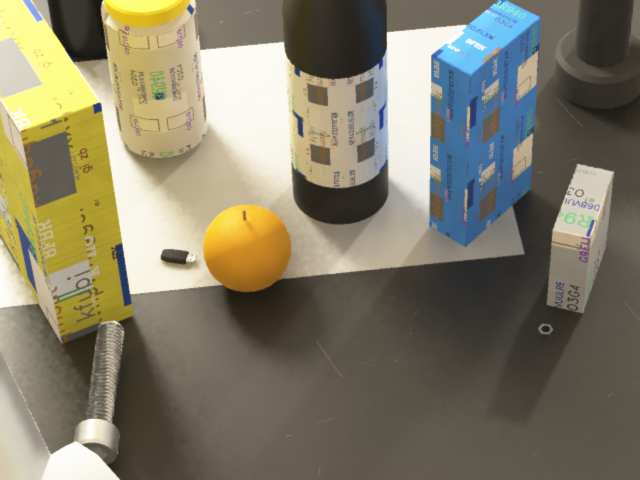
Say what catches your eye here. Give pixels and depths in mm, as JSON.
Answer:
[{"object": "box", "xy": [579, 238], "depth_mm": 1377}]

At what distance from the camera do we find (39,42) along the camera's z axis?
1.335 metres

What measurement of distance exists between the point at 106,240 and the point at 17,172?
0.278 feet

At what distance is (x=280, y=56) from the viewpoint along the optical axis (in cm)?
164.6

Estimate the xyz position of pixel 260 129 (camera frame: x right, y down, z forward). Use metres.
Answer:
(-0.049, -0.091, 1.582)

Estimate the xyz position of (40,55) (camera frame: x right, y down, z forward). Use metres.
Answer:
(-0.192, -0.127, 1.325)

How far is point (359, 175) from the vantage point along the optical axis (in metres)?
1.470

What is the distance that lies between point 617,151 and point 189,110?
1.131ft

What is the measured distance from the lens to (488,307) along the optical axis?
1438 millimetres

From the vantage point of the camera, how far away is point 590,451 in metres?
1.342

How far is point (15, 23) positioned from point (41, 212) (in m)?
0.136

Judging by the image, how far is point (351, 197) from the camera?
1483mm

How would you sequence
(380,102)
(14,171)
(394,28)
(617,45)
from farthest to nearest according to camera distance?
1. (394,28)
2. (617,45)
3. (380,102)
4. (14,171)

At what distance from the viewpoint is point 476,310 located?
1.437 metres

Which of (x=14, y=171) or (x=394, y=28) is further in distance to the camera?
(x=394, y=28)

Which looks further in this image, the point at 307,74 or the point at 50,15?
the point at 50,15

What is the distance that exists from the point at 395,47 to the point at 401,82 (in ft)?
0.149

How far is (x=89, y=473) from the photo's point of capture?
931 millimetres
